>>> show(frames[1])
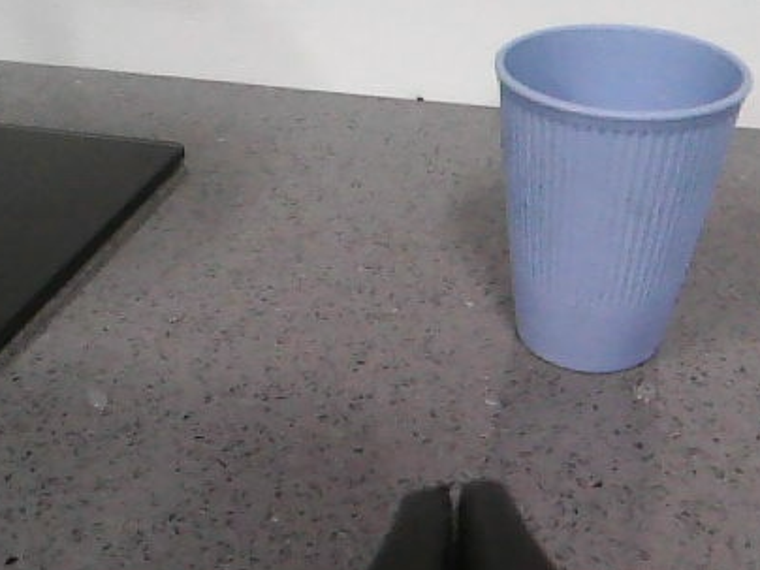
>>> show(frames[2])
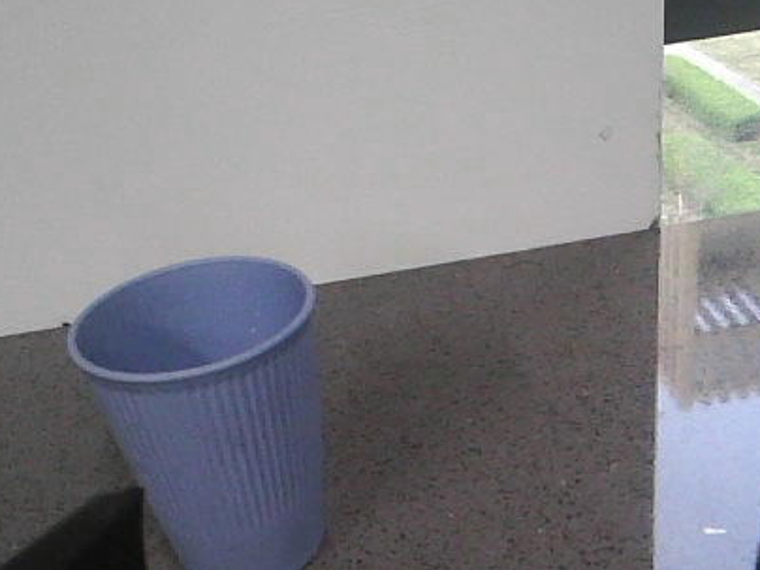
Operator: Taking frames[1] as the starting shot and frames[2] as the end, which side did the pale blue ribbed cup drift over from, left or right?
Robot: Right.
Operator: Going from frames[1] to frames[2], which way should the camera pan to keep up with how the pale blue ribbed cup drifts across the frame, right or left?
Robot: Left.
